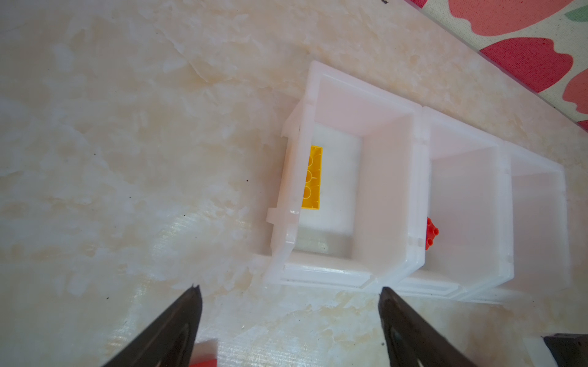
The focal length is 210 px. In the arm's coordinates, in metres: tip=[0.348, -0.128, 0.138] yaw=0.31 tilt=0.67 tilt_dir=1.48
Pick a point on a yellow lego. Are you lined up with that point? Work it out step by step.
Yellow lego: at (313, 178)
Going straight down, the gripper lands at: (251, 250)
Offset right in the image ~ 0.060 m
Offset up in the image ~ 0.070 m
Image right, in the arm's axes = (cos(yaw), sin(yaw)) = (cos(0.31), sin(0.31)) = (0.952, 0.305)
Image up, in the arm's axes = (-sin(yaw), cos(yaw)) = (-0.305, 0.952)
Move = offset right * image right + offset up * image up = 0.060 * (0.952, 0.305) + 0.070 * (-0.305, 0.952) = (0.036, 0.085) m
Goal = tip + move = (0.348, -0.128) + (0.036, 0.085) = (0.384, -0.043) m
Distance to move = sqrt(0.036**2 + 0.085**2) = 0.092 m
Lined up (within 0.02 m)? 0.092 >= 0.02, so no
